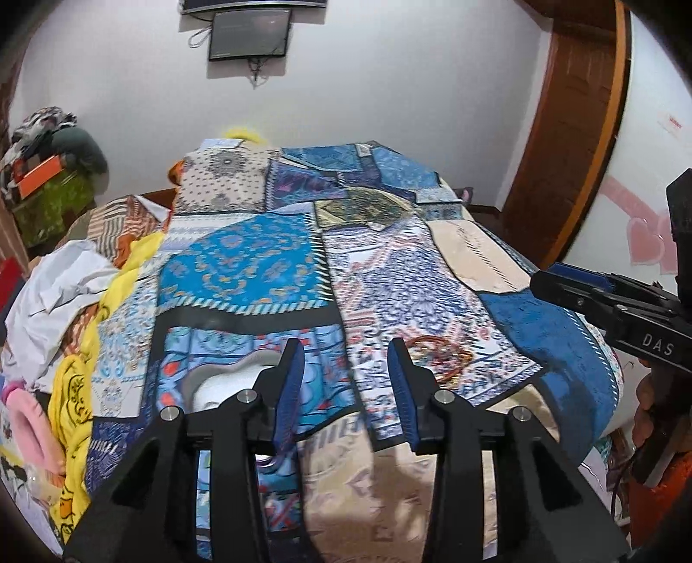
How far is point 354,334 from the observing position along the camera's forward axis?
0.245 metres

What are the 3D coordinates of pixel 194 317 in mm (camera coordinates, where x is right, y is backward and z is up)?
(-162, -248, -40)

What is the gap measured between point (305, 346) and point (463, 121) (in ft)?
6.200

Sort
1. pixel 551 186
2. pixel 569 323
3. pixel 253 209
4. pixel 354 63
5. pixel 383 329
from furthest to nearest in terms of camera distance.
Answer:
pixel 551 186 > pixel 354 63 > pixel 253 209 > pixel 569 323 > pixel 383 329

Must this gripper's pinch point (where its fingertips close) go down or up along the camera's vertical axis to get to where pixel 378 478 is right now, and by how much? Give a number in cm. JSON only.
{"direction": "down", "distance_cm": 9.4}

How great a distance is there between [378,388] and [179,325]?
20.7cm

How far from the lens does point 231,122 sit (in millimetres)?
1154

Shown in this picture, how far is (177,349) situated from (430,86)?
178.1 centimetres

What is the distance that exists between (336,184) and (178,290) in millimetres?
544

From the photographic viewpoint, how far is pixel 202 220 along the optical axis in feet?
1.690

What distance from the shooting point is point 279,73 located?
3.436 ft

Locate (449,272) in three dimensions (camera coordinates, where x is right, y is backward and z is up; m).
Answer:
(0.135, -0.333, 0.009)

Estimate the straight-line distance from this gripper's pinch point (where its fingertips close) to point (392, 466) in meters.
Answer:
0.092

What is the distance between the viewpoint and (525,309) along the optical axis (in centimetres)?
29.1

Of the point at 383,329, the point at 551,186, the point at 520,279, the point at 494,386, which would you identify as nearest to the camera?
the point at 494,386

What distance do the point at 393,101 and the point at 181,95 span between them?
1210 millimetres

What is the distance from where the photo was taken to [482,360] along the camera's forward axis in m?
0.218

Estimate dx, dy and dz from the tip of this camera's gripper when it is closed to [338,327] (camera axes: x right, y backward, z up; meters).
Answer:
(-0.009, -0.148, -0.016)

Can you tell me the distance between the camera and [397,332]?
237 millimetres

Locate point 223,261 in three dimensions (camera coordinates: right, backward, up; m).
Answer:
(-0.162, -0.323, 0.023)

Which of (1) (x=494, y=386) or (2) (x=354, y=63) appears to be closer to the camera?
(1) (x=494, y=386)

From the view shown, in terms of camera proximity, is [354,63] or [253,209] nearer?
[253,209]

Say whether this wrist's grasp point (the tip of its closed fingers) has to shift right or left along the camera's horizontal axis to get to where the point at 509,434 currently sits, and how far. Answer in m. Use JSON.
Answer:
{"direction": "right", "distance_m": 0.048}

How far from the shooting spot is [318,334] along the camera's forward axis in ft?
0.893

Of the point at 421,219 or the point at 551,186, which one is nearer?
the point at 421,219

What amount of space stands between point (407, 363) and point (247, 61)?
151.8 centimetres

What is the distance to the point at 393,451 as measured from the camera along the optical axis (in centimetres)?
14.6
